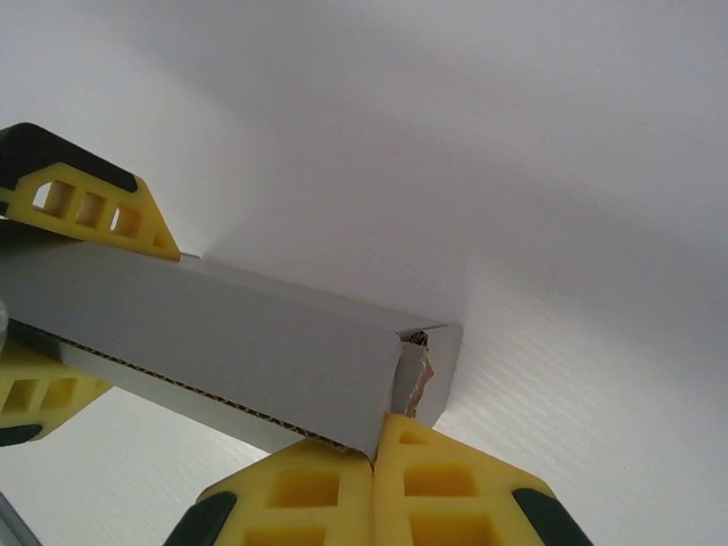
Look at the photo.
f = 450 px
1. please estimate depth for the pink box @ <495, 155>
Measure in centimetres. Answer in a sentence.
This photo doesn't show any pink box.
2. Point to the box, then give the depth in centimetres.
<229, 342>, 9.0 centimeters
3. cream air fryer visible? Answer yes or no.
no
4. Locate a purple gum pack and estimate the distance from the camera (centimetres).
I don't see the purple gum pack anywhere in the frame.
